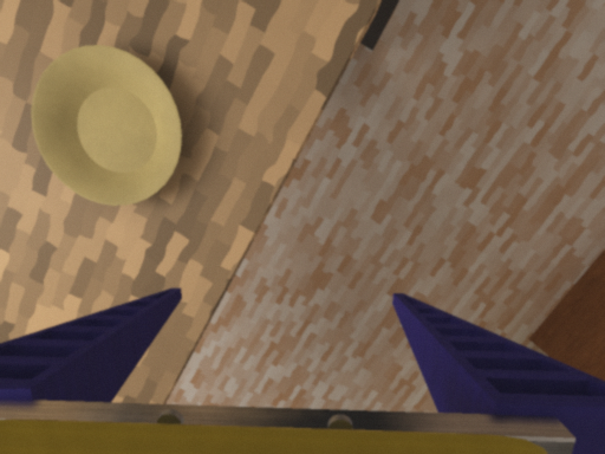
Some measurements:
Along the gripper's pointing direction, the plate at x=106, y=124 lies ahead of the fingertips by 19.2 centimeters.
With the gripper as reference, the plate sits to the left.
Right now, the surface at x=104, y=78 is 30.5 centimeters from the gripper tips.
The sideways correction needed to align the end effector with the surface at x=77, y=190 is 23.3 centimeters left.
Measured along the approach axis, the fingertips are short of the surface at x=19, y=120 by 19.8 centimeters.
